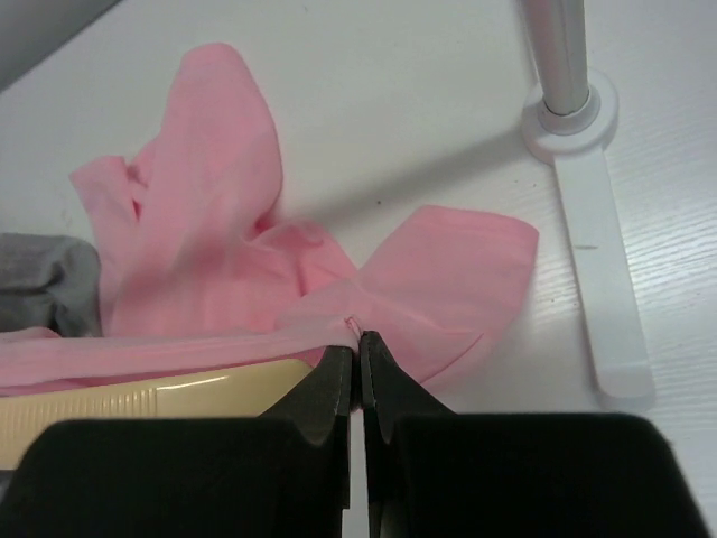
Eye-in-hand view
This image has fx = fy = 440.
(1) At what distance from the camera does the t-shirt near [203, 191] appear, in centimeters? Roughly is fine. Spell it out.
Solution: thirty-nine centimetres
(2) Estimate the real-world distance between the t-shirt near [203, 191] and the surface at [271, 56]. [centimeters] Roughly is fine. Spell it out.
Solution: fourteen centimetres
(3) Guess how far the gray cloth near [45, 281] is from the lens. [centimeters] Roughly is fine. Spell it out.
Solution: forty-seven centimetres
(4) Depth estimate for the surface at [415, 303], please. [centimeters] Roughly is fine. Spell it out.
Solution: thirty-two centimetres
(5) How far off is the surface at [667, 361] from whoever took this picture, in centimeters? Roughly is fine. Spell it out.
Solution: twenty-six centimetres
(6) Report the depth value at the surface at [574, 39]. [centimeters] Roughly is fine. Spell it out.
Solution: nineteen centimetres
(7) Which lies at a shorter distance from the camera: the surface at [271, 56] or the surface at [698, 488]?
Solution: the surface at [698, 488]
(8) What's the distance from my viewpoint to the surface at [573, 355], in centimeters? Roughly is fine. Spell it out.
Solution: twenty-eight centimetres
